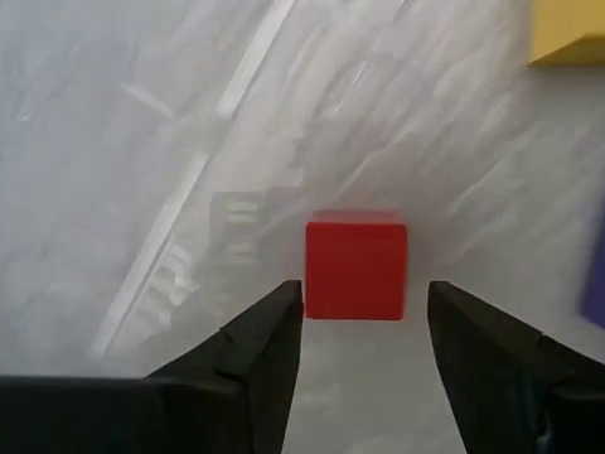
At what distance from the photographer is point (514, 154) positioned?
5.46 inches

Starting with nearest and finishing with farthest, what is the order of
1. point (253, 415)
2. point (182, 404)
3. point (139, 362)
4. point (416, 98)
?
point (182, 404) → point (253, 415) → point (416, 98) → point (139, 362)

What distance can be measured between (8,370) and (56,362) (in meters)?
0.021

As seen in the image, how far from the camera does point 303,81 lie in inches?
5.50

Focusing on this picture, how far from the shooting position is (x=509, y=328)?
0.244 ft

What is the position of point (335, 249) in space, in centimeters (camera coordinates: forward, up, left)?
(12.0, -0.6, -1.0)

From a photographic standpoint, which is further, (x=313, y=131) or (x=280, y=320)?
(x=313, y=131)

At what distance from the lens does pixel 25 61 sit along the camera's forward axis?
14.6 cm

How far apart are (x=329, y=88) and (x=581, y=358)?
0.109m

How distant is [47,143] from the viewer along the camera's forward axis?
150 mm

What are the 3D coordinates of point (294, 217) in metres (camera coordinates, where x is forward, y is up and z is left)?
(0.148, 0.003, 0.003)

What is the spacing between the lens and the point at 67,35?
0.143m

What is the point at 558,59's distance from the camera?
12.7 cm

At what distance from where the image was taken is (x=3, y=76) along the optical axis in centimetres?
14.7

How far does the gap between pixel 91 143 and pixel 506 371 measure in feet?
0.485

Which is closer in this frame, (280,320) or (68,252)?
(280,320)

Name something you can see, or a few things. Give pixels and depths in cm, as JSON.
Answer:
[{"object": "small red cube", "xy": [353, 267], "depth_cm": 12.0}]

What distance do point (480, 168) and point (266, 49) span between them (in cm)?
8.4
